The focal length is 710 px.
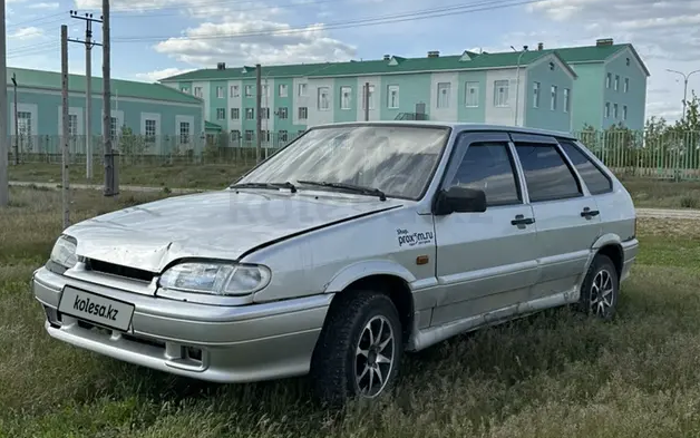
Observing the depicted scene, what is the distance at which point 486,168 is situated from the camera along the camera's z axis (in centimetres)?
478

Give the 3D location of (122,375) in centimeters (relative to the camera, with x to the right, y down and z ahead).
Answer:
(-127, 87, 396)

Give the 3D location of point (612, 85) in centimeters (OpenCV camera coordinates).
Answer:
(2084, -1062, 5546)

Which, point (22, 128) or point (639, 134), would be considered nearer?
point (639, 134)

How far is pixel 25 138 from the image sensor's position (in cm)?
4910

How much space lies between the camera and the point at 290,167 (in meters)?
4.98

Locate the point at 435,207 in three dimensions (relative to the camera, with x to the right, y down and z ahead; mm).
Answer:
(503, -66, 4155)

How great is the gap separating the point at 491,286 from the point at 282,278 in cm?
174

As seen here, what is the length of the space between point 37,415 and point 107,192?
1643cm

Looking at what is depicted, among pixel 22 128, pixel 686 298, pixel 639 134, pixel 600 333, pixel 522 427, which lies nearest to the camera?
pixel 522 427

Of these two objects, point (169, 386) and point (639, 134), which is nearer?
point (169, 386)

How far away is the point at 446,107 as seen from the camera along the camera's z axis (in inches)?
1873

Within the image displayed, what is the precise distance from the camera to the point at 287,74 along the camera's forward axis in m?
64.2

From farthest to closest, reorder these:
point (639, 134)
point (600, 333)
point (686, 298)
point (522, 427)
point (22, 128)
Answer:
point (22, 128) → point (639, 134) → point (686, 298) → point (600, 333) → point (522, 427)

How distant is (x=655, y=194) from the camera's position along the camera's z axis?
21.3 metres

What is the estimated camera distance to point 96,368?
4.04 m

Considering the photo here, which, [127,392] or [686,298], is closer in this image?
[127,392]

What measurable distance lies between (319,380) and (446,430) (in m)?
0.67

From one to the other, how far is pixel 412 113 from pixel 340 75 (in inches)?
264

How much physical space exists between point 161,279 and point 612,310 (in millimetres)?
4109

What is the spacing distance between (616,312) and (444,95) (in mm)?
42714

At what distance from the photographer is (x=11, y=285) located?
241 inches

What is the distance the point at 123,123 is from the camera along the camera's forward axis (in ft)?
194
